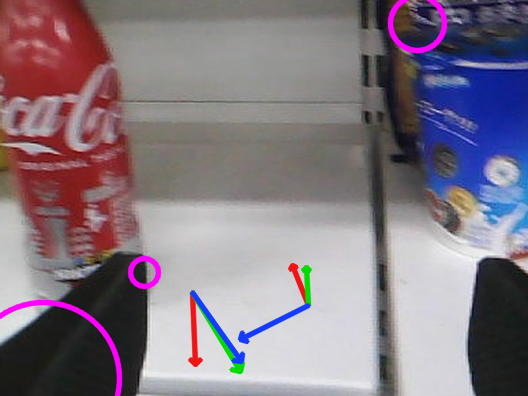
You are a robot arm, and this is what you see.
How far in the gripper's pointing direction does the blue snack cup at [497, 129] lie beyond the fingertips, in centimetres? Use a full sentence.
The approach depth from the fingertips to the blue snack cup at [497, 129] is about 20.3 centimetres.
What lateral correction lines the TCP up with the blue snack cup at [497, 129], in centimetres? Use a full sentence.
Measured left/right from the fingertips, the blue snack cup at [497, 129] sits 9.1 centimetres right.
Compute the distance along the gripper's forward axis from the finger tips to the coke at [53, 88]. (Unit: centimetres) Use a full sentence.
The approach-axis offset between the TCP and the coke at [53, 88] is 15.6 centimetres.
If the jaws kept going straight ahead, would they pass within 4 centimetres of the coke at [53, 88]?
Nope.
